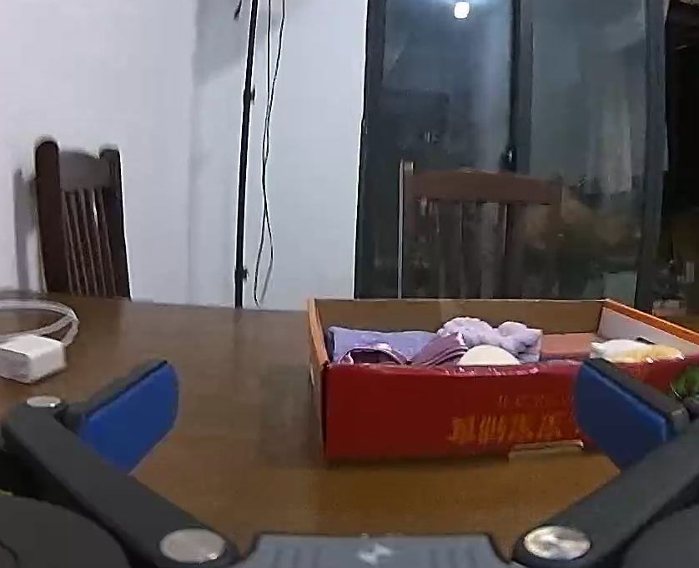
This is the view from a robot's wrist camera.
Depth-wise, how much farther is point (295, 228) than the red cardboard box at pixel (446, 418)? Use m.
1.74 metres

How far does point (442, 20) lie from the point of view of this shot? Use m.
2.18 metres

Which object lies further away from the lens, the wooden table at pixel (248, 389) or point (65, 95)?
Point (65, 95)

